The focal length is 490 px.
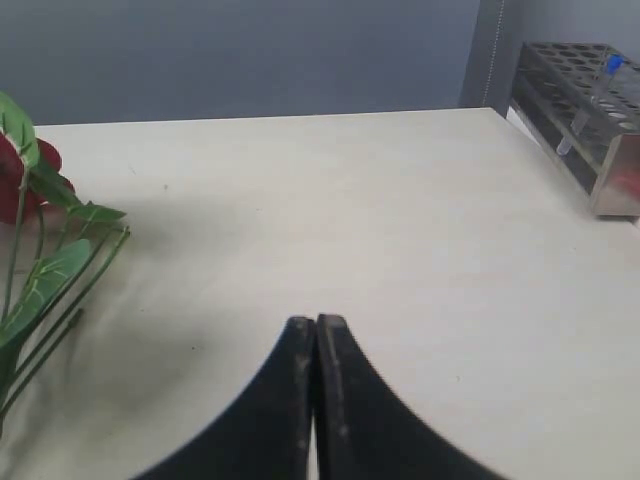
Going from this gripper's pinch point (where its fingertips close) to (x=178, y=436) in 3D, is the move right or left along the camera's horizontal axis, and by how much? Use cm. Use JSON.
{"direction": "left", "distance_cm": 8.1}

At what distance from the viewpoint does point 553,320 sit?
1.190 feet

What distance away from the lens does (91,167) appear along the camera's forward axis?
558 millimetres

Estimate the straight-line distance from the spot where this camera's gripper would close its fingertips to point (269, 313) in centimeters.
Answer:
25.5

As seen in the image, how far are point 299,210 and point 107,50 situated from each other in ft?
1.758

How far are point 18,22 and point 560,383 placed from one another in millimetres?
868

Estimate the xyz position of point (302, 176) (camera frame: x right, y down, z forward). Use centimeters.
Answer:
(-1.8, -4.7, 54.2)

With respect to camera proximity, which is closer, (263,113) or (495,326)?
(495,326)

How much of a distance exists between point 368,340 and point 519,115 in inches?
17.42

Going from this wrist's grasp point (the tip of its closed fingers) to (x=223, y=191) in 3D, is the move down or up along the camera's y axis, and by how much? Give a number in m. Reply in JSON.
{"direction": "up", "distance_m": 0.061}

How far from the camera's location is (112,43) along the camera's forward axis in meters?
0.810

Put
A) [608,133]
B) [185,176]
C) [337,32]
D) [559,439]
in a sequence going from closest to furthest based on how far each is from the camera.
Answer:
[559,439] → [608,133] → [185,176] → [337,32]

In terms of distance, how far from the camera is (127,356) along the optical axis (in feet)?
1.105

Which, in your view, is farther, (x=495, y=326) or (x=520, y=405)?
(x=495, y=326)

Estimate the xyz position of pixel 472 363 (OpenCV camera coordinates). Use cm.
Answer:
(10.3, 9.6, 33.1)

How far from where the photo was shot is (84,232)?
0.447m

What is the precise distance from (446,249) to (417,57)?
602 mm

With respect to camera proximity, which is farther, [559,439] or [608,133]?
[608,133]

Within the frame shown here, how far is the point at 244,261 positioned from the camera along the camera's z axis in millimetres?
420

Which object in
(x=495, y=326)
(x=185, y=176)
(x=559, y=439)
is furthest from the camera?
(x=185, y=176)

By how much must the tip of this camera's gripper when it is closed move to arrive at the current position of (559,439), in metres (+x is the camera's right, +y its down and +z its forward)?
(0.139, 0.095, 0.166)

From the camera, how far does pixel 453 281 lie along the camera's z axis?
0.398 metres

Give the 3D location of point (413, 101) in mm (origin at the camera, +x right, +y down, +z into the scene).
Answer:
(187, -233, 977)

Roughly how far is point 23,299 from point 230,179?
27.1 centimetres

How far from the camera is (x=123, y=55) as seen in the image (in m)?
0.823

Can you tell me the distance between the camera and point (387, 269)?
0.410m

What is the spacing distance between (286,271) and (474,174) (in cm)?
25.8
